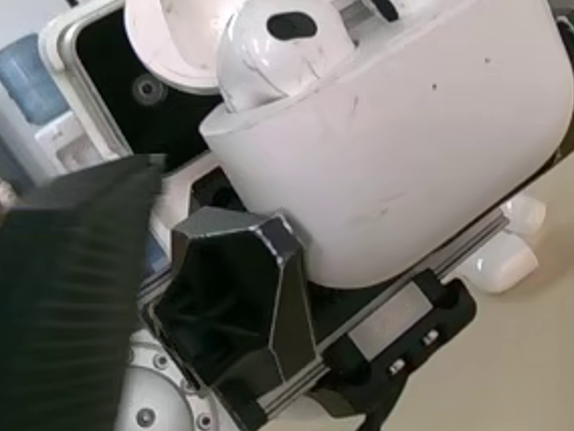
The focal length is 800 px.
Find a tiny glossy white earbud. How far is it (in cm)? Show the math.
Location: (283, 41)
Edges: (218, 74), (337, 15)
Size in pixels = √((337 - 218)² + (74 - 15)²) = 133 px
Physical size ≈ 1.9 cm
Depth = focal length × physical size / size in pixels = 800 × 1.9 / 133 = 11.4 cm
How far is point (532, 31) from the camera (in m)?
0.117
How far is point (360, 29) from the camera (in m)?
0.118
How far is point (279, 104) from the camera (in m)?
0.107
